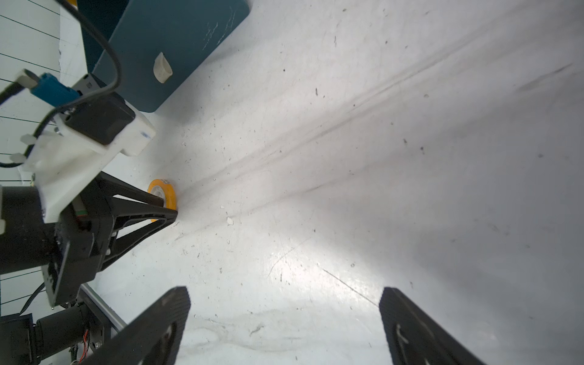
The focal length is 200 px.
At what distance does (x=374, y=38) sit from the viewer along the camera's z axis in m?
0.124

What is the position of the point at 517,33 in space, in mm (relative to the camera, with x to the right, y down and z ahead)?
(106, -63, 92)

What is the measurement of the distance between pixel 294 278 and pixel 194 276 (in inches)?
4.99

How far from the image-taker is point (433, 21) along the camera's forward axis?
0.357 ft

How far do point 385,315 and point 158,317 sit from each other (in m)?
0.098

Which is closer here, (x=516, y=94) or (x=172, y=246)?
(x=516, y=94)

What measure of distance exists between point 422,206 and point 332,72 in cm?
9.6

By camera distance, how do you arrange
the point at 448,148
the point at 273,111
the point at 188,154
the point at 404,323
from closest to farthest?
the point at 404,323
the point at 448,148
the point at 273,111
the point at 188,154

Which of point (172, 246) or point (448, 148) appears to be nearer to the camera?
point (448, 148)

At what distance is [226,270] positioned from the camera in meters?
0.195

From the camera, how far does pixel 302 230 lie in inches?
5.98

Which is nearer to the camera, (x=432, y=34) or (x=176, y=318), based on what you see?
(x=176, y=318)

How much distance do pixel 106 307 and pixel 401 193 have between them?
0.488m

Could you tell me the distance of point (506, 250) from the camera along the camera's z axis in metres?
0.094

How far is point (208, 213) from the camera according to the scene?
0.684ft

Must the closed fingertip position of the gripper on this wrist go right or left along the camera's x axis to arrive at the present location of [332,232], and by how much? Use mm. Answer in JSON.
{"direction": "right", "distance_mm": 32}

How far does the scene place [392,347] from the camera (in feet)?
0.290

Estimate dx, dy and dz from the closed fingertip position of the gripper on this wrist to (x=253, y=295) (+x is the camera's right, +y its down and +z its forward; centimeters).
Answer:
(-2.8, 4.1, 8.2)

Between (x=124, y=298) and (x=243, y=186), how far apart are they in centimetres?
30.0

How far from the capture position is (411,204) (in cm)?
11.5

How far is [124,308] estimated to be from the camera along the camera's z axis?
319 mm

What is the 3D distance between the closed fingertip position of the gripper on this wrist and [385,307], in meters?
0.047

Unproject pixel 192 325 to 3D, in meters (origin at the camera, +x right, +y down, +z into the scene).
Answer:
(-0.102, 0.146, 0.225)

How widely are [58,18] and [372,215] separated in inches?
34.42

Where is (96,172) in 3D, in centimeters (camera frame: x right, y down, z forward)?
(-13.3, -0.7, 14.4)

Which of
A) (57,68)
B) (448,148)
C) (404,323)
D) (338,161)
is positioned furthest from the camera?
(57,68)

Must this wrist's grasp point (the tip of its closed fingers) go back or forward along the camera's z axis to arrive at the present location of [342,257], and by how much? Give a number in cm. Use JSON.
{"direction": "forward", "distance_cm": 4.0}
